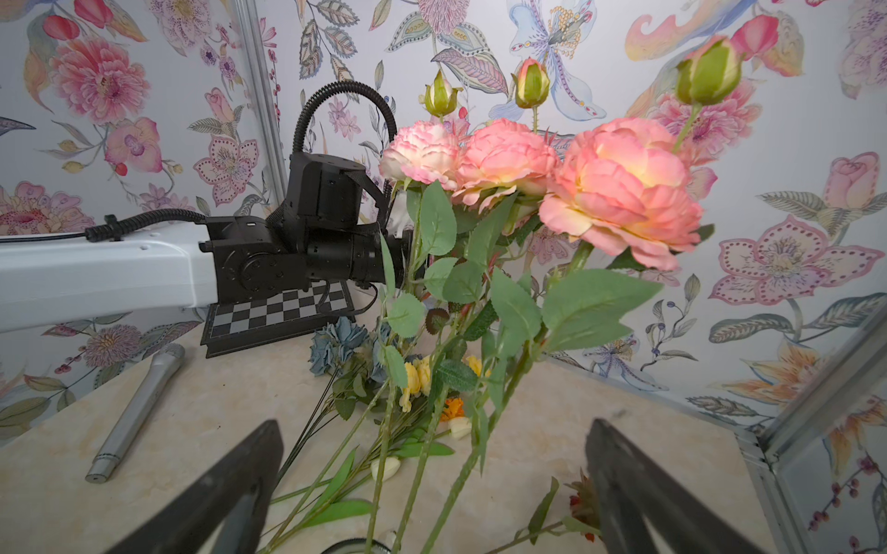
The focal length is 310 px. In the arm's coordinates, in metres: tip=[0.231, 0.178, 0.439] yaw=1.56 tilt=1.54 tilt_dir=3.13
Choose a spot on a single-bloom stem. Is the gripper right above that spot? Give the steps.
Single-bloom stem: at (392, 389)
Going straight down, the gripper lands: below the image
Gap right in the image ≈ -0.030 m
Gap up in the image ≈ 0.111 m
Image right, in the arm's axes = (cos(yaw), sin(yaw)) = (cos(1.56), sin(1.56)) = (0.011, 1.000)
Image up, in the arm's axes = (-sin(yaw), cos(yaw)) = (-1.000, 0.011)
Move = gap right × image right + gap up × image up = -0.030 × (0.011, 1.000) + 0.111 × (-1.000, 0.011) = (-0.111, -0.029) m
Goal = tip + move = (0.231, 0.178) + (-0.111, -0.029) = (0.120, 0.149) m
Distance to move = √((-0.111)² + (-0.029)²) = 0.115 m
Lined up (within 0.02 m)? 0.115 ≥ 0.02, so no
